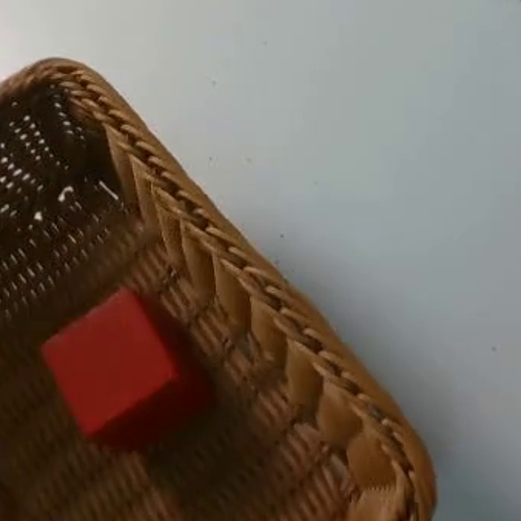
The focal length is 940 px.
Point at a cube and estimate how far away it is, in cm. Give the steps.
Location: (119, 366)
Opposite edges: (87, 313), (167, 432)
Span in the image = √((167 - 87)² + (432 - 313)²) = 143 px
Physical span ≈ 7.0 cm
Depth = focal length × physical span / span in the image = 940 × 7.0 / 143 = 46.0 cm
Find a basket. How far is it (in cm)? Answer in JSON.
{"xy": [252, 296], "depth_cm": 40.3}
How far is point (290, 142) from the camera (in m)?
0.544
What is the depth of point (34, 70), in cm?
47.6
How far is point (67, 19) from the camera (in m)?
0.616
